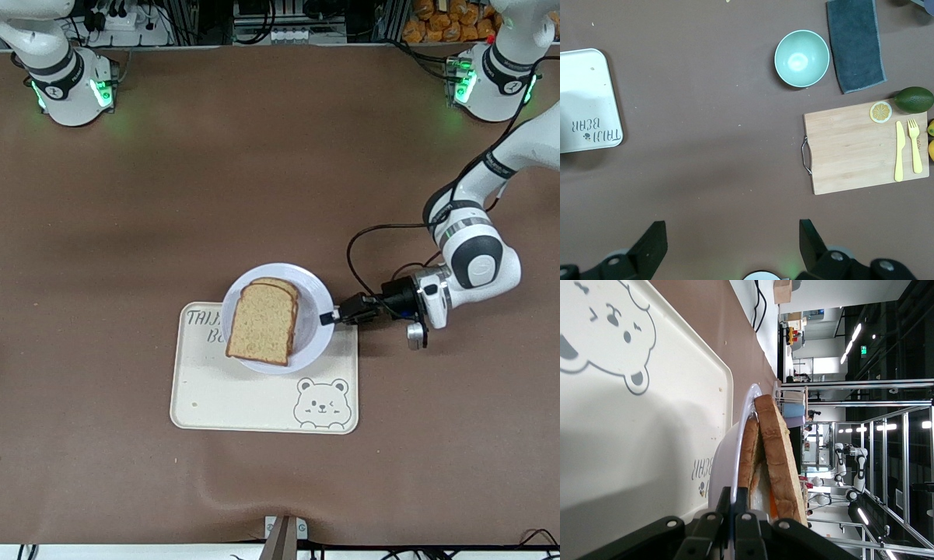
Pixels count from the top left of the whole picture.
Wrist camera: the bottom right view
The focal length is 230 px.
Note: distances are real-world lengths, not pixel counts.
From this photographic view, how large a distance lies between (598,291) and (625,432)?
11.8 centimetres

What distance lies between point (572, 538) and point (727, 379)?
1.207ft

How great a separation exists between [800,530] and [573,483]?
0.159 meters

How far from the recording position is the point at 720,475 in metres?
0.174

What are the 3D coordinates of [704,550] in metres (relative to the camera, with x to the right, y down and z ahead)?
(-0.017, 0.049, 0.085)

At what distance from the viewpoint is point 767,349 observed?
0.999 metres

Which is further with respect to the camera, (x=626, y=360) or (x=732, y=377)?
(x=732, y=377)

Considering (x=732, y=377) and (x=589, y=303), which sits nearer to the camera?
(x=589, y=303)

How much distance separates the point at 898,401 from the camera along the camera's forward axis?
1752mm

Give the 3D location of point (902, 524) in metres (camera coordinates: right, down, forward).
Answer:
(1.500, 0.992, 2.188)

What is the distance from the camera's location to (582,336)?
167 millimetres

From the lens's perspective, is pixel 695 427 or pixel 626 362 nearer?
pixel 626 362

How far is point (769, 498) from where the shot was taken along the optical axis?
221 mm

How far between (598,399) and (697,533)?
5.64 inches

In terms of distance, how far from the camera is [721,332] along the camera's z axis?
1.489 ft

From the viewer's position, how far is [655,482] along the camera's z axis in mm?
251

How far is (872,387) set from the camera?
1.275 m

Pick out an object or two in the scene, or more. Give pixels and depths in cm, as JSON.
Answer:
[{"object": "tray", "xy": [630, 443], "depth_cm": 21.3}]
